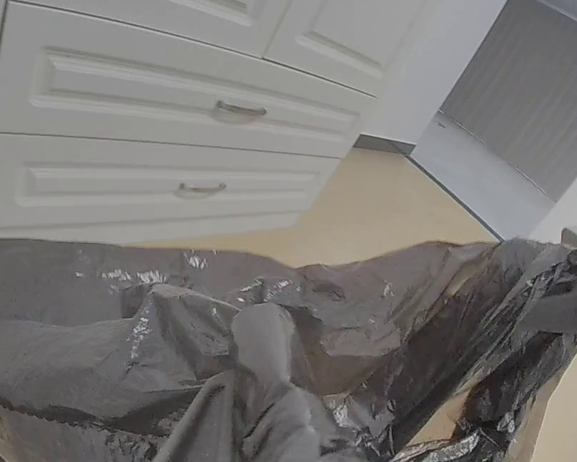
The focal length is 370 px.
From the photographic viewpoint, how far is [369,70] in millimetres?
775

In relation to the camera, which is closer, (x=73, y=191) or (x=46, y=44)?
(x=46, y=44)

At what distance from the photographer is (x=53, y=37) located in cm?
36.0

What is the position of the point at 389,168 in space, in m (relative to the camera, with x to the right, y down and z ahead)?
(0.589, -0.355, 2.109)

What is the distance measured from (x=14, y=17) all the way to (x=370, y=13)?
619 millimetres

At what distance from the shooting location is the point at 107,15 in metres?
0.38

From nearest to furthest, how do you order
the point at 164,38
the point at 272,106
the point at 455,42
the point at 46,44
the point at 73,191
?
the point at 46,44
the point at 164,38
the point at 73,191
the point at 272,106
the point at 455,42

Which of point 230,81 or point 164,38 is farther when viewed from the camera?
point 230,81

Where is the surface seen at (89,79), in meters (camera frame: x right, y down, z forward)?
(-0.270, -0.204, 0.431)

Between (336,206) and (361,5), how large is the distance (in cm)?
83.3

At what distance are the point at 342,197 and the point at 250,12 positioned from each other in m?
1.03

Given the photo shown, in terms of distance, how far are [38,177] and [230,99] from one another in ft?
1.14

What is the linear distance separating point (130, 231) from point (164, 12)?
0.44 m

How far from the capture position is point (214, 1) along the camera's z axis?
1.511 feet

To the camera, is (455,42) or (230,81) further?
(455,42)

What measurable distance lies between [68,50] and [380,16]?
1.940ft

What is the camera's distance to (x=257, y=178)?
825 millimetres

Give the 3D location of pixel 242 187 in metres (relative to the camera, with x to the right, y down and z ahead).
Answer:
(-0.102, -0.098, 0.817)

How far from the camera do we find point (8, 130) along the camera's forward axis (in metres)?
0.41

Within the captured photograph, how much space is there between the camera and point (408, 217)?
5.456 ft

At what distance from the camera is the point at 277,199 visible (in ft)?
3.07

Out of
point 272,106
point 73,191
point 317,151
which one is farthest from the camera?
point 317,151

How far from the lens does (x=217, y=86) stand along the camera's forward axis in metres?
0.57
